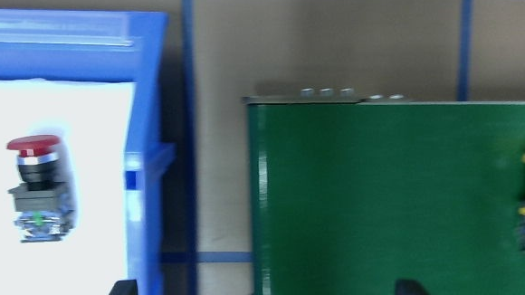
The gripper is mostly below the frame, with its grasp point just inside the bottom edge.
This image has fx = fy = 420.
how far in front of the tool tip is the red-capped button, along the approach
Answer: 145 mm.
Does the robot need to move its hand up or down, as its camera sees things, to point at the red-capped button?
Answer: Up.
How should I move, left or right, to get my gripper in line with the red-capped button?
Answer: Left.
